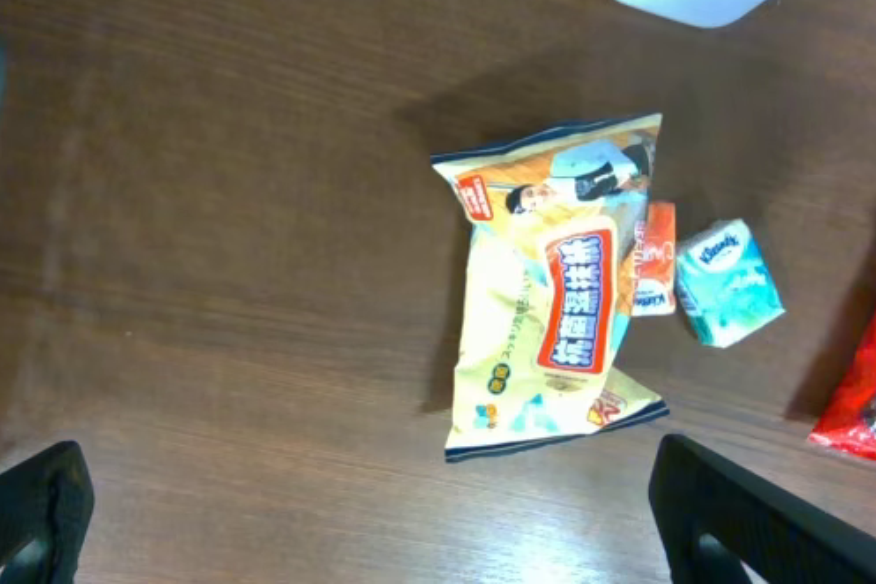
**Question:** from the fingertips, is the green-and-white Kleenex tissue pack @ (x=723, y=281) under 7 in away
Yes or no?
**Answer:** no

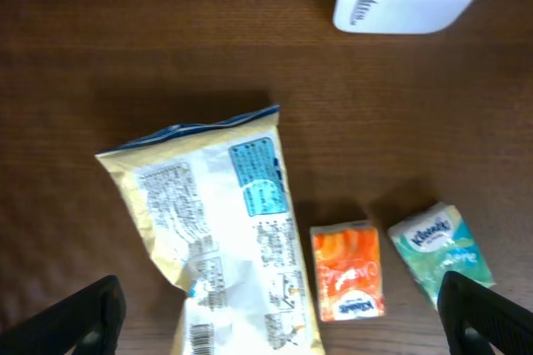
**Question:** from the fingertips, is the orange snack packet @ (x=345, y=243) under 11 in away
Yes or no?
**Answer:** yes

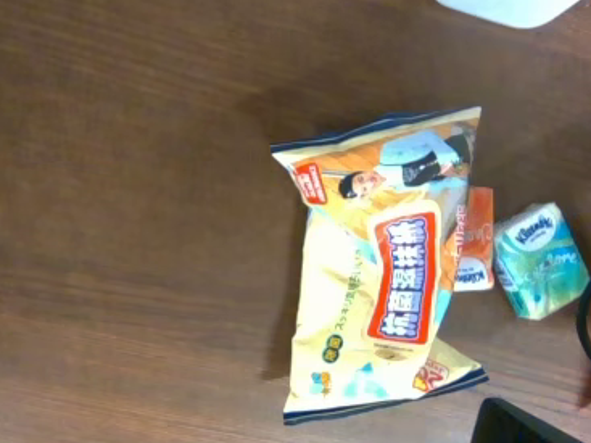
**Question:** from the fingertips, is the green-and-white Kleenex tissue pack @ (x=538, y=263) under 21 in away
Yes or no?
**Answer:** yes

